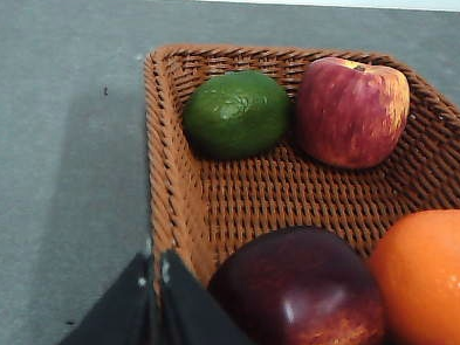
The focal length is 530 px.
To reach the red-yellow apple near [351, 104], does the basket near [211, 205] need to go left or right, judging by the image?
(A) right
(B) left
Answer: A
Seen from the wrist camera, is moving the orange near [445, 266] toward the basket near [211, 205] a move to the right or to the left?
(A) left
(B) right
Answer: A
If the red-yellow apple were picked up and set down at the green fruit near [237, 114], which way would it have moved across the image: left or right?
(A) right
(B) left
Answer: B
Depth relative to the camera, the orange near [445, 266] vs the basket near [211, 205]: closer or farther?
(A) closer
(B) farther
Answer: A
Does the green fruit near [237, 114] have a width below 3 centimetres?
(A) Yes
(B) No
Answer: B
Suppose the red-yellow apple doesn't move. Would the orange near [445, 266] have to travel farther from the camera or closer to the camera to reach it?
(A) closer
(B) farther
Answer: B
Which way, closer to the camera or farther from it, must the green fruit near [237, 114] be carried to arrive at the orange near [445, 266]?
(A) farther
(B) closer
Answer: B
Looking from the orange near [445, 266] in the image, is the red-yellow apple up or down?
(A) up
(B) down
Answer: A
